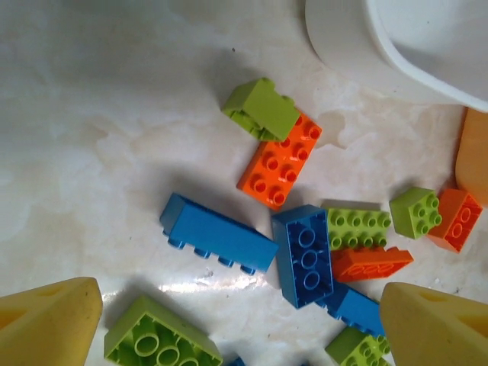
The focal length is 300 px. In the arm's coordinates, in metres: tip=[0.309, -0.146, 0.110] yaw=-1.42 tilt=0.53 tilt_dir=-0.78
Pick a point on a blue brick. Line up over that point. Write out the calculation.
Blue brick: pixel (188, 223)
Going straight down, the gripper lands at: (185, 235)
Gap right in the image ~ 0.002 m
Gap up in the image ~ 0.007 m
Image right, in the arm's axes = (cos(yaw), sin(yaw)) = (cos(-1.42), sin(-1.42)) = (0.150, -0.989)
Image up, in the arm's axes = (-sin(yaw), cos(yaw)) = (0.989, 0.150)
Move = gap right * image right + gap up * image up = 0.002 * (0.150, -0.989) + 0.007 * (0.989, 0.150) = (0.007, -0.001) m
Goal = tip + move = (0.309, -0.146) + (0.007, -0.001) = (0.316, -0.147) m
Length of the move = sqrt(0.007**2 + (-0.001)**2) = 0.007 m
Lined up to begin with (within 0.02 m)? 0.007 < 0.02, so yes
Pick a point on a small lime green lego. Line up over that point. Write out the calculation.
Small lime green lego: pixel (414, 210)
Going straight down, the gripper lands at: (185, 235)
Gap right in the image ~ 0.188 m
Gap up in the image ~ -0.006 m, after correcting for the viewing angle (in raw pixels, the point is above the landing spot)
Image right, in the arm's axes = (cos(yaw), sin(yaw)) = (cos(-1.42), sin(-1.42)) = (0.150, -0.989)
Image up, in the arm's axes = (-sin(yaw), cos(yaw)) = (0.989, 0.150)
Move = gap right * image right + gap up * image up = 0.188 * (0.150, -0.989) + (-0.006) * (0.989, 0.150) = (0.022, -0.187) m
Goal = tip + move = (0.309, -0.146) + (0.022, -0.187) = (0.331, -0.333) m
Length of the move = sqrt(0.022**2 + (-0.187)**2) = 0.188 m
Lined up to begin with (within 0.02 m)? 0.188 >= 0.02, so no
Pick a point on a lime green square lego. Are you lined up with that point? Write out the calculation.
Lime green square lego: pixel (268, 114)
Going straight down, the gripper lands at: (185, 235)
Gap right in the image ~ 0.046 m
Gap up in the image ~ 0.062 m
Image right, in the arm's axes = (cos(yaw), sin(yaw)) = (cos(-1.42), sin(-1.42)) = (0.150, -0.989)
Image up, in the arm's axes = (-sin(yaw), cos(yaw)) = (0.989, 0.150)
Move = gap right * image right + gap up * image up = 0.046 * (0.150, -0.989) + 0.062 * (0.989, 0.150) = (0.068, -0.036) m
Goal = tip + move = (0.309, -0.146) + (0.068, -0.036) = (0.377, -0.182) m
Length of the move = sqrt(0.068**2 + (-0.036)**2) = 0.077 m
Lined up (within 0.02 m)? 0.077 >= 0.02, so no
